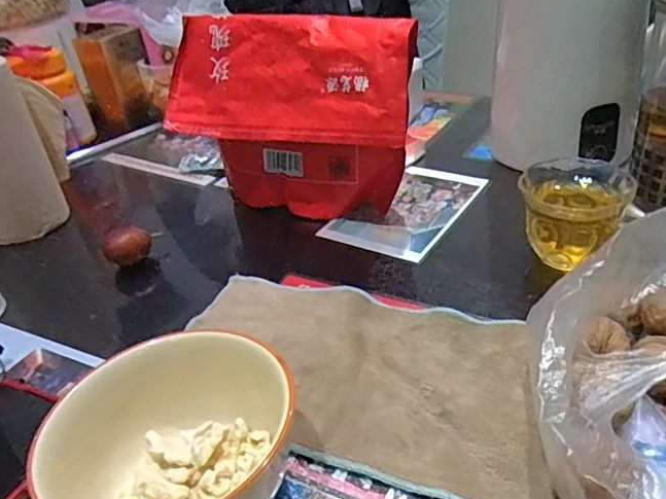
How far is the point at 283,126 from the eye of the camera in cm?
47.4

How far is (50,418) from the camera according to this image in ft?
0.922

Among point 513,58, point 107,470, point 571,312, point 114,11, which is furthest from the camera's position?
point 114,11

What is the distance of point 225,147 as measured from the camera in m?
0.568

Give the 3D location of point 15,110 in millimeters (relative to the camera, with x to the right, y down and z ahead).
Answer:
(-280, -123, 533)

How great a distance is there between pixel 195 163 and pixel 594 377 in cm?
48.4

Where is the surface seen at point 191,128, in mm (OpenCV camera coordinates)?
(-123, -107, 519)

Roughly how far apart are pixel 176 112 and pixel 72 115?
0.260 m

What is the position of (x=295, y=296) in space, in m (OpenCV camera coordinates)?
(-0.027, 0.035, 0.430)

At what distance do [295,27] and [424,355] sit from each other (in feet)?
0.916

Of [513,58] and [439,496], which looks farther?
[513,58]

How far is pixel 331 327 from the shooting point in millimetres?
396

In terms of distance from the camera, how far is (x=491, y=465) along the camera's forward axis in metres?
0.291

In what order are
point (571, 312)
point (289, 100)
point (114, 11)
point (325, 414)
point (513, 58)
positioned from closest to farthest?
point (571, 312), point (325, 414), point (289, 100), point (513, 58), point (114, 11)

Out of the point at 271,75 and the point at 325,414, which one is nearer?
the point at 325,414

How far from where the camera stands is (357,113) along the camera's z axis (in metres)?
0.445

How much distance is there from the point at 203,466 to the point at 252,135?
0.920 feet

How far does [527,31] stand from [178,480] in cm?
46.8

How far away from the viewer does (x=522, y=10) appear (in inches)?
20.31

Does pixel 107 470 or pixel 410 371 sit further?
pixel 410 371

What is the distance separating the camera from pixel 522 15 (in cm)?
51.8

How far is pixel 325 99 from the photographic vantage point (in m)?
0.457

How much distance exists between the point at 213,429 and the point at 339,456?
69 millimetres
